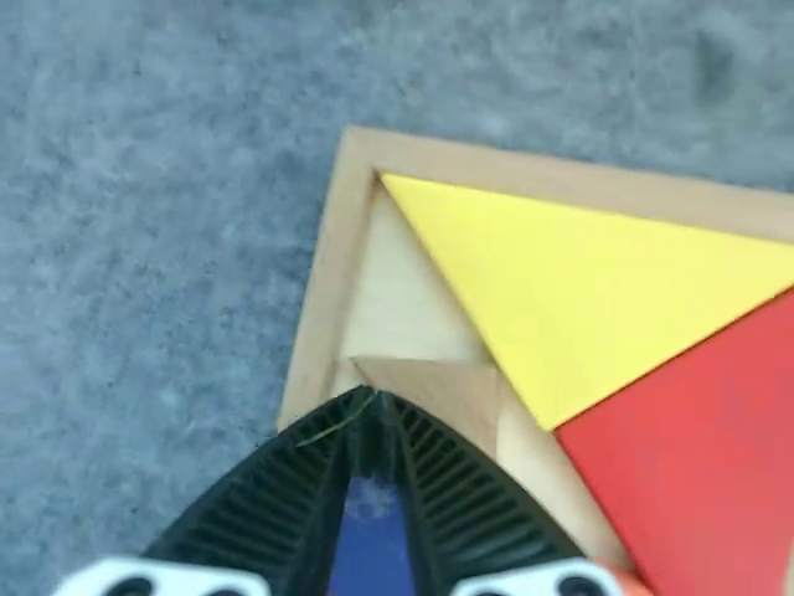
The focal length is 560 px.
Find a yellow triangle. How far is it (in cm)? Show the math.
Location: (558, 286)
Edge pixels: (553, 428), (591, 210)
Size in pixels = √((591 - 553)² + (428 - 210)²) = 221 px
Actual size ≈ 4.8 cm
Depth = focal length · actual size / size in pixels = 560 · 4.8 / 221 = 12.2 cm
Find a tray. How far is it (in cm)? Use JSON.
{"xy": [320, 286], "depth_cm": 13.2}
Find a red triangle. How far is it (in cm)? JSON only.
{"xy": [695, 435], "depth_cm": 11.5}
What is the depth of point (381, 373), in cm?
13.3
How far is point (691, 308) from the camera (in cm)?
11.6
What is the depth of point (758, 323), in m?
0.11
